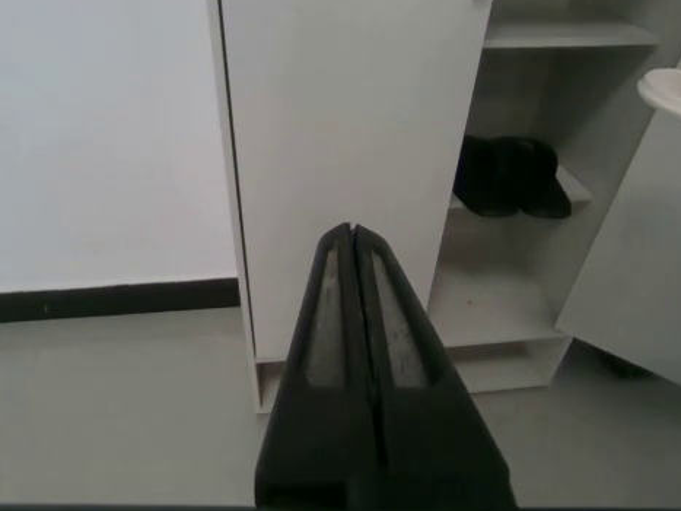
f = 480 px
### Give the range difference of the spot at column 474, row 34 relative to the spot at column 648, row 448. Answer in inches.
-14.1 inches.

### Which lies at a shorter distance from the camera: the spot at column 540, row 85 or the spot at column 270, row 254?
The spot at column 270, row 254.

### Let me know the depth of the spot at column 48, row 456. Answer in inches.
29.1 inches.

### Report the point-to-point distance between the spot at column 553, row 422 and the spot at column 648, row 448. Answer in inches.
6.1 inches.

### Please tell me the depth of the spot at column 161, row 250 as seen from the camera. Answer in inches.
35.3 inches.

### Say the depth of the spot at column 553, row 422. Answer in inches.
33.5 inches.

